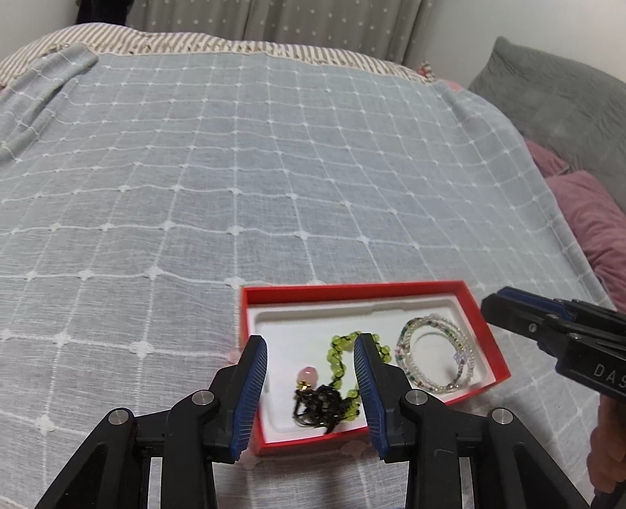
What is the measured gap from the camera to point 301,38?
165.1 centimetres

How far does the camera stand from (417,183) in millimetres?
511

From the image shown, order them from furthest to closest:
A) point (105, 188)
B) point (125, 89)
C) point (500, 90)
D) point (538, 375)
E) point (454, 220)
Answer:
1. point (500, 90)
2. point (125, 89)
3. point (454, 220)
4. point (105, 188)
5. point (538, 375)

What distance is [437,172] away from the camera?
1.858ft

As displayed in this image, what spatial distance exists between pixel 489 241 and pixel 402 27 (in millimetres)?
2183

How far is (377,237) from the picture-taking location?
1.116ft

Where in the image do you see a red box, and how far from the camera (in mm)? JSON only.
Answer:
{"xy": [354, 292], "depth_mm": 194}

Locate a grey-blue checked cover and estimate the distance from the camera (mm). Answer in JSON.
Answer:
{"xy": [235, 176], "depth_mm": 361}

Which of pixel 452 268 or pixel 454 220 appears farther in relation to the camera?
pixel 454 220

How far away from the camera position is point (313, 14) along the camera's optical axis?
60.03 inches

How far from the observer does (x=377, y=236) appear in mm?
343

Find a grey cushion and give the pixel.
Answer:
(556, 94)

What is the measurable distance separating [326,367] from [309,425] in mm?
41

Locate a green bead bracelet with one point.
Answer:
[339, 352]

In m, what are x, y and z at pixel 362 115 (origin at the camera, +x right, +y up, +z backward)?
(0.109, 0.342, -0.603)

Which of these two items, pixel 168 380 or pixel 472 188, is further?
pixel 472 188

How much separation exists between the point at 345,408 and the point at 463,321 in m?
0.130

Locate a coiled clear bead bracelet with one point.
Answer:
[438,362]

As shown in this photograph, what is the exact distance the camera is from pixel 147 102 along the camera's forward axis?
1.596 feet

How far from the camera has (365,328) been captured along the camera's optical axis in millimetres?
193

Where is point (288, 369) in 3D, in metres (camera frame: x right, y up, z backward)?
(-0.015, -0.060, -0.163)

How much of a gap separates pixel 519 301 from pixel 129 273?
296 mm
